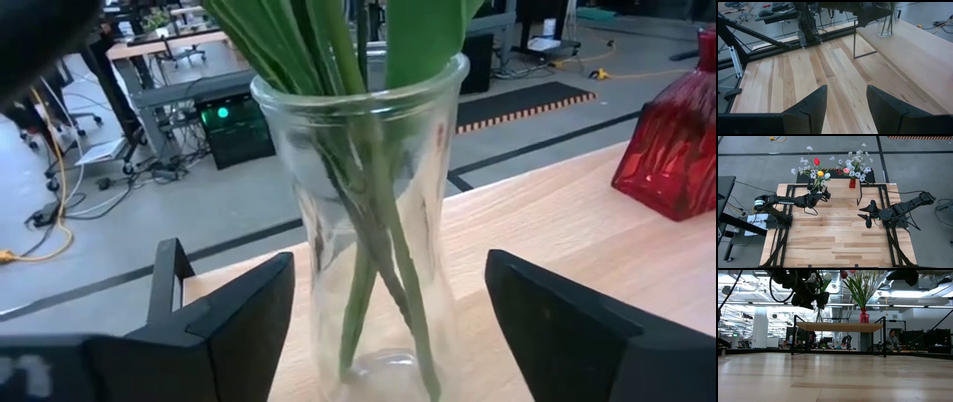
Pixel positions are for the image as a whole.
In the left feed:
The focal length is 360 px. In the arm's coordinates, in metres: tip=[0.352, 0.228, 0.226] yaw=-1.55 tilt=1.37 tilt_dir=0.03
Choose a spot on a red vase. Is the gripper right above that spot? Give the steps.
Red vase: pixel (677, 145)
Going straight down, the gripper lands at: (393, 267)
Error right in the image ≈ 0.194 m
Error up in the image ≈ 0.134 m
Image right, in the arm's axes = (cos(yaw), sin(yaw)) = (cos(-1.55), sin(-1.55)) = (0.021, -1.000)
Image up, in the arm's axes = (-sin(yaw), cos(yaw)) = (1.000, 0.021)
Move = error right × image right + error up × image up = 0.194 × (0.021, -1.000) + 0.134 × (1.000, 0.021) = (0.138, -0.191) m
Goal = tip + move = (0.352, 0.228) + (0.138, -0.191) = (0.490, 0.037) m
Distance to move = √(0.138² + (-0.191)²) = 0.236 m
Lined up (within 0.02 m)? 0.236 ≥ 0.02, so no
